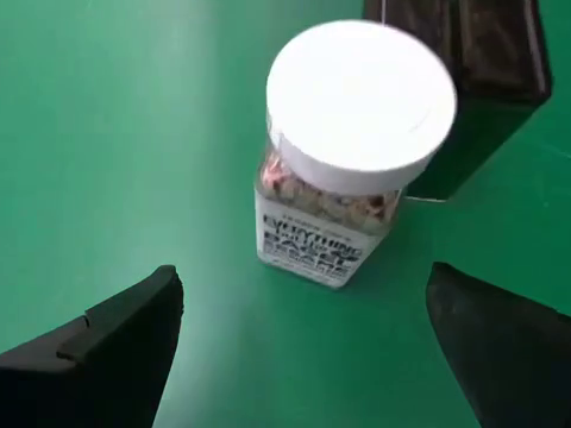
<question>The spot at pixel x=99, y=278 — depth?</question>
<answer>17.8 centimetres.</answer>
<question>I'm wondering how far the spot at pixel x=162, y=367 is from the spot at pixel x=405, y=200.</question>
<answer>15.6 centimetres.</answer>
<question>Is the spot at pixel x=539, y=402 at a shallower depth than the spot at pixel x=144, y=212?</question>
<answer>Yes.</answer>
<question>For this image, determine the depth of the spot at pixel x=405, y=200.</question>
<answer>20.6 centimetres.</answer>
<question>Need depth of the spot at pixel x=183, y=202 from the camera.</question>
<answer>19.6 centimetres.</answer>
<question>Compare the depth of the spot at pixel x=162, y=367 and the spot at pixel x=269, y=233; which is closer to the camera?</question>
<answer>The spot at pixel x=162, y=367.</answer>
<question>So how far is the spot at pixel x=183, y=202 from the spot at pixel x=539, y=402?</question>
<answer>16.5 centimetres.</answer>
